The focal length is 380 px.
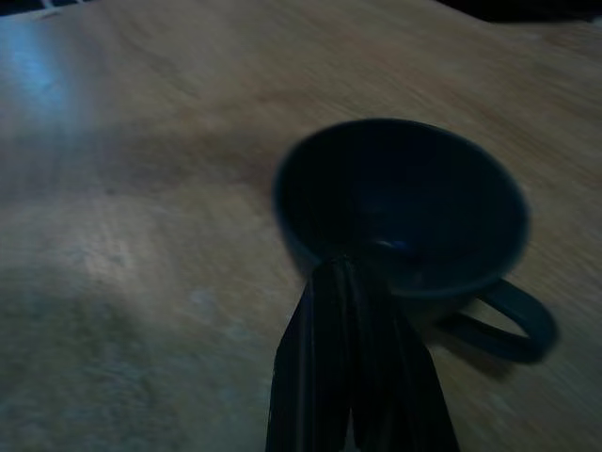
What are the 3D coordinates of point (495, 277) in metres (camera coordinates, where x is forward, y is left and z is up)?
(0.116, -0.060, -0.017)

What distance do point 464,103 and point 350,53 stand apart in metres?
0.118

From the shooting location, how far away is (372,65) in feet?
1.081

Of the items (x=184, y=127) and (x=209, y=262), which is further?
(x=184, y=127)

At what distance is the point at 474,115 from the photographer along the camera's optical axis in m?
0.275

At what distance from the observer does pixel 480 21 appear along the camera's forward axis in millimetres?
395

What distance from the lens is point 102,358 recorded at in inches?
6.23

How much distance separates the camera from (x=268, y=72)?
0.321m

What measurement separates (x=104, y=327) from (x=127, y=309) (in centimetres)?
1.2

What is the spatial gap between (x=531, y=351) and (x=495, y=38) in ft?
1.137

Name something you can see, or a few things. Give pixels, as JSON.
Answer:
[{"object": "little loop handle", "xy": [503, 321]}]

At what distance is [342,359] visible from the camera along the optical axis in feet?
0.223

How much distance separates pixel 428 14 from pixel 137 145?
1.118 ft

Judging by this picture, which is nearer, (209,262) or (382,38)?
(209,262)

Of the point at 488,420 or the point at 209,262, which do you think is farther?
the point at 209,262

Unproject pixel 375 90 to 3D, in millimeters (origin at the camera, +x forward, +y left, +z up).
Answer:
(299, -59, 103)

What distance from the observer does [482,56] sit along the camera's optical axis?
1.107 ft

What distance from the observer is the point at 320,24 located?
0.395 metres
